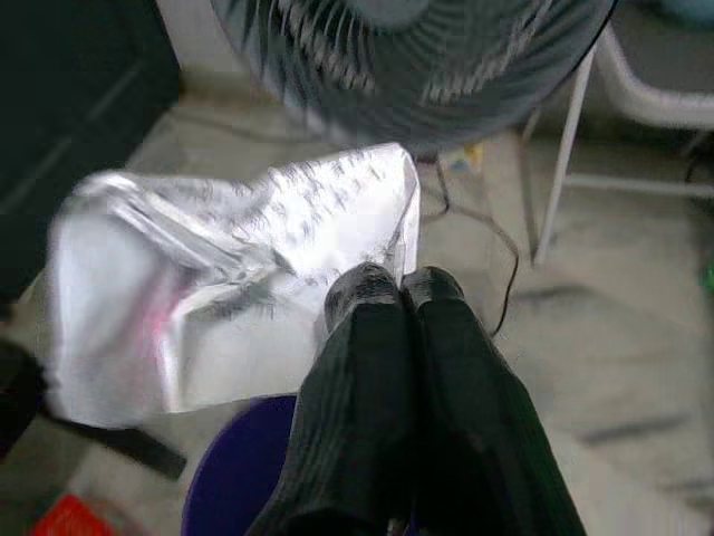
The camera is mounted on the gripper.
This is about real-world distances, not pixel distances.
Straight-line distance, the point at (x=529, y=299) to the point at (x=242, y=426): 60.7 cm.
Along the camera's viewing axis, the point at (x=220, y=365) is 10.7 cm out.
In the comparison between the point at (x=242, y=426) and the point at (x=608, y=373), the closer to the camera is the point at (x=242, y=426).
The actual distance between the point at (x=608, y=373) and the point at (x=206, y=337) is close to 88.3 cm.
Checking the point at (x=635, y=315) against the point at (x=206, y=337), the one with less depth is the point at (x=206, y=337).
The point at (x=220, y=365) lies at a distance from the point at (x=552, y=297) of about 87.4 cm.
